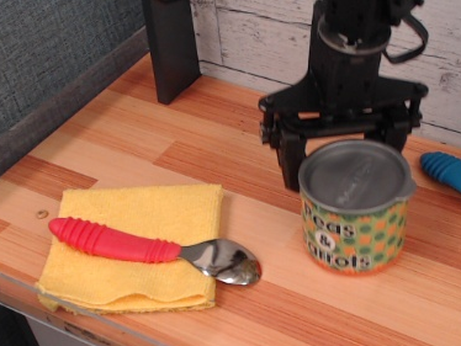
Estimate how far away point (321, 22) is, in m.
0.41
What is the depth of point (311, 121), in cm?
45.1
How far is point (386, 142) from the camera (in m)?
0.47
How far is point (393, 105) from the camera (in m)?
0.46
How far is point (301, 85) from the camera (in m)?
0.44
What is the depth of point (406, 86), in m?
0.45
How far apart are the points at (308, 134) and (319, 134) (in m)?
0.007
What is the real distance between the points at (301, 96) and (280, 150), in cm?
3.4
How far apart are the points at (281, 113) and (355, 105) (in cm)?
4.4
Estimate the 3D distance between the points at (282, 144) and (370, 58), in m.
0.07
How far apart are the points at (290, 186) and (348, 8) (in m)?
0.13
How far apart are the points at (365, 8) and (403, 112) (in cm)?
9.0
